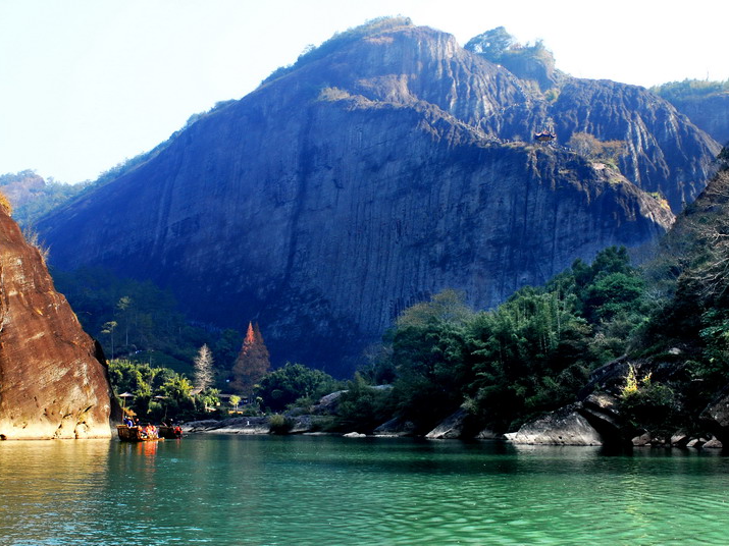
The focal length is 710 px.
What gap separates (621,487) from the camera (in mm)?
14216

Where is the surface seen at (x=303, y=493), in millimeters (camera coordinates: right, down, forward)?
(-1235, 4466, 14453)

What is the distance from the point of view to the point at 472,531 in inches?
384

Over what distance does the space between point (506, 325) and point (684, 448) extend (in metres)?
14.5

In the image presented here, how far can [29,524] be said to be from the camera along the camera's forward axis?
10.6 metres

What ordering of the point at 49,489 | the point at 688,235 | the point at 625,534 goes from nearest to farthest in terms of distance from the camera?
the point at 625,534, the point at 49,489, the point at 688,235

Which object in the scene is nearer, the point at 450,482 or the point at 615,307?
the point at 450,482

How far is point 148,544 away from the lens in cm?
919

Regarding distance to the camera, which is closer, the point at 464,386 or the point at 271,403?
the point at 464,386

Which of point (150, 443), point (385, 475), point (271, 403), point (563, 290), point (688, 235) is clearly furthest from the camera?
point (271, 403)

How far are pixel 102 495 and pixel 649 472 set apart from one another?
1245 centimetres

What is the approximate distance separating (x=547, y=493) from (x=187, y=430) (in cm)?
5936

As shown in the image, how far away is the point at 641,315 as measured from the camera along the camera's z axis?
3848cm

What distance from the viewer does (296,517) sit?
11.1 meters

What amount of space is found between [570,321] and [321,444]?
1495cm

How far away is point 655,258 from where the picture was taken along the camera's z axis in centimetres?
5256

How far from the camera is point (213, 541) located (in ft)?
30.4

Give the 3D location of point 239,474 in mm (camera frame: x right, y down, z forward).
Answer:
(-3379, 5433, 19315)

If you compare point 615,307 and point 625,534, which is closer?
point 625,534

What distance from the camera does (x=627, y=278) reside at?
4752cm

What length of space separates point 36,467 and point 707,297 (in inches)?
982

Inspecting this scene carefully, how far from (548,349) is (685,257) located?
9540 millimetres

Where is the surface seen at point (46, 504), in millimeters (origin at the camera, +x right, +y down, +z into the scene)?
(-5629, 4108, 12754)
